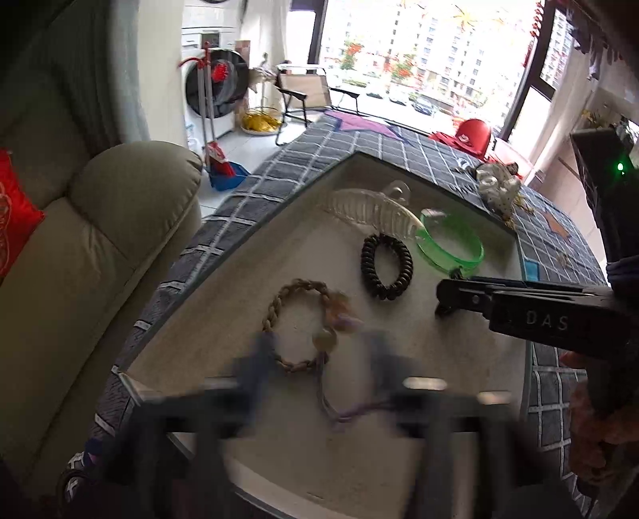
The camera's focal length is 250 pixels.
How much farther off is the surface at [487, 145] than the surface at [249, 187]? (Unit: inches) 41.4 in
How much farther off is the surface at [149, 293] than the surface at [222, 422]? (Unit: inches) 11.8 in
How much farther off is the surface at [241, 261] than the surface at [261, 452]? (Unit: inches) 2.0 in
Distance of the surface at [419, 132] from the lens? (Unit: inches) 68.2 in
what's the real distance the surface at [222, 422] to the surface at [419, 132]
(Unit: inches) 88.7 in
